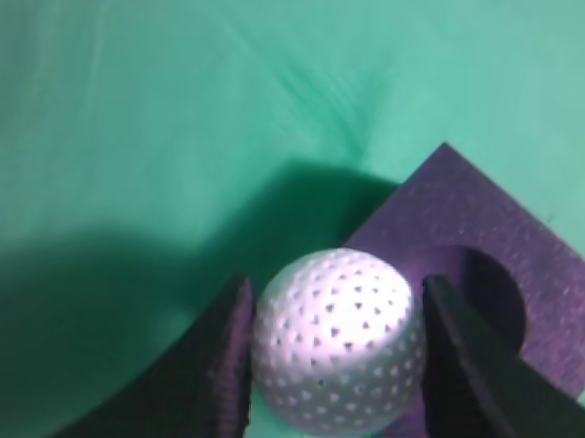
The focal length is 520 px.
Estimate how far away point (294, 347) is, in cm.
9.7
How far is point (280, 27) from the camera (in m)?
0.31
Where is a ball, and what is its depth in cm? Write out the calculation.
Pixel: (337, 341)
Edge pixels: (253, 342), (423, 342)
Span in pixels = 423 - 253 = 170 px
Real span ≈ 3.3 cm
Distance = focal length × real span / span in pixels = 520 × 3.3 / 170 = 10.1 cm
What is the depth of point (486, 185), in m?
0.18
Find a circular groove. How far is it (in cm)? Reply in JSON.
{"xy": [490, 296], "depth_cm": 17.9}
